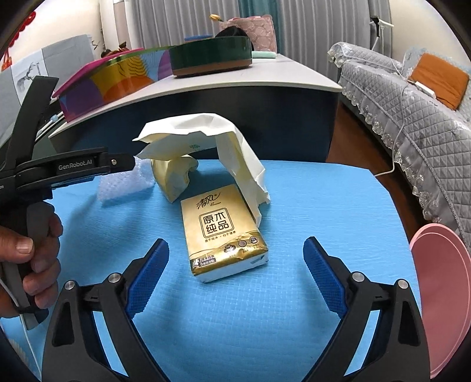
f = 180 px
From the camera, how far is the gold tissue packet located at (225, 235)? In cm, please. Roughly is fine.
12 cm

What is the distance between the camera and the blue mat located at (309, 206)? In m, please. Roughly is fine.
0.17 m

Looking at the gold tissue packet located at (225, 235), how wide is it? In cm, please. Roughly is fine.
5 cm

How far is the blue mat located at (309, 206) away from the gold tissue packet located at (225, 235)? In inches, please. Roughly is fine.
4 in

